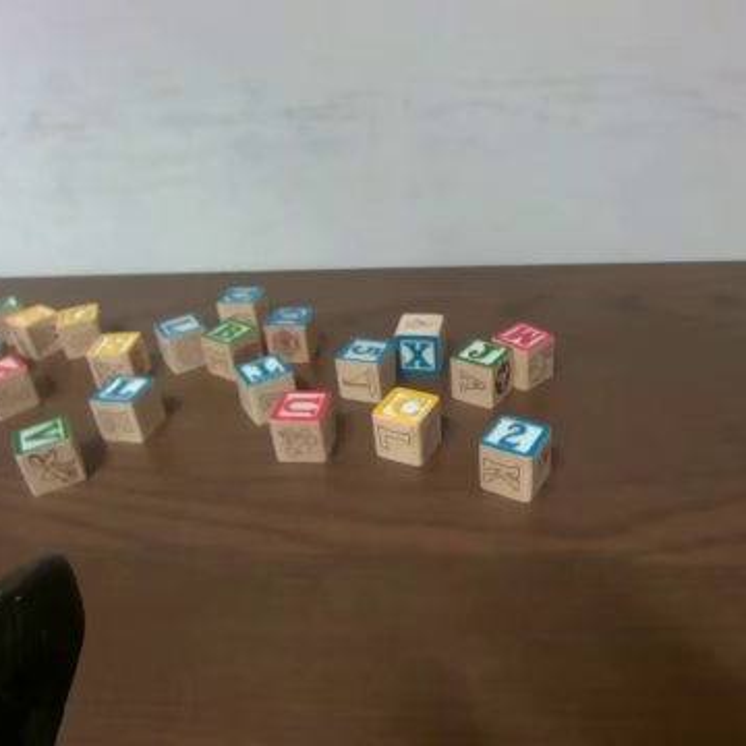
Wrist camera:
Q: I need the distance between the fingertips and the red-lettered cube seen at 303,432.
A. 200 mm B. 288 mm C. 97 mm D. 139 mm
A: B. 288 mm
Q: how far r the fingers from the yellow block seen at 405,407
A. 280 mm B. 544 mm
A: A. 280 mm
